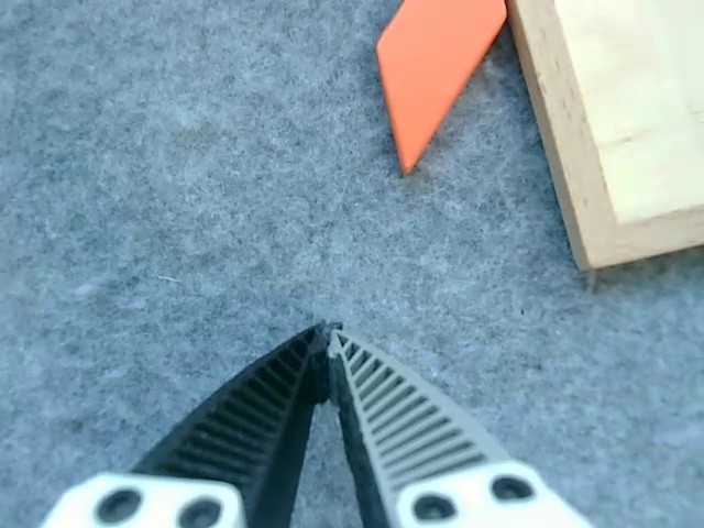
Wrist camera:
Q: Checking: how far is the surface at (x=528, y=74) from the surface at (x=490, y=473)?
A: 9.9 cm
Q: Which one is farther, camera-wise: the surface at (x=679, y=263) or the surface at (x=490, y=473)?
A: the surface at (x=679, y=263)
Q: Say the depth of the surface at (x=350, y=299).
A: 13.3 cm
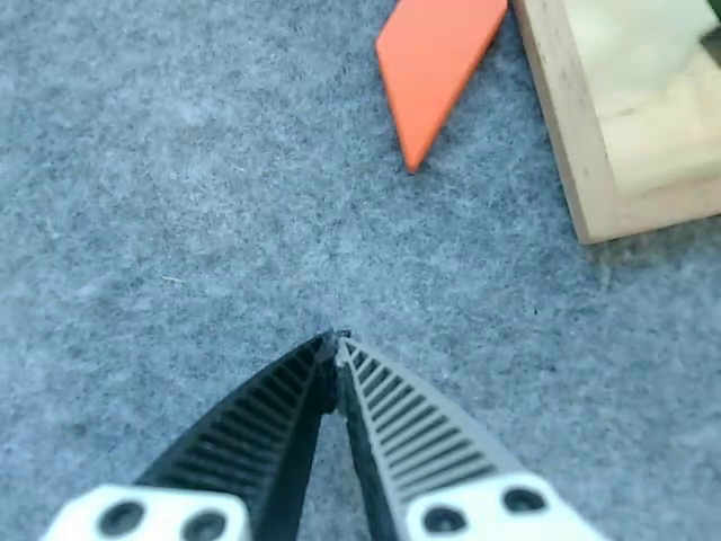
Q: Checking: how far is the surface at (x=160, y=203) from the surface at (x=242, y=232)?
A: 2.5 cm
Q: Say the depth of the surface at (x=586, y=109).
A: 12.4 cm
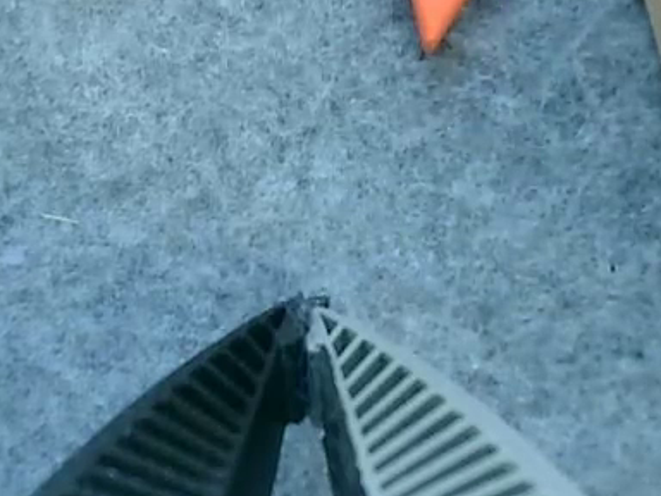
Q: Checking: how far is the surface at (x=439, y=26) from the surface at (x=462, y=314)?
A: 4.7 cm
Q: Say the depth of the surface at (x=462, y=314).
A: 13.0 cm
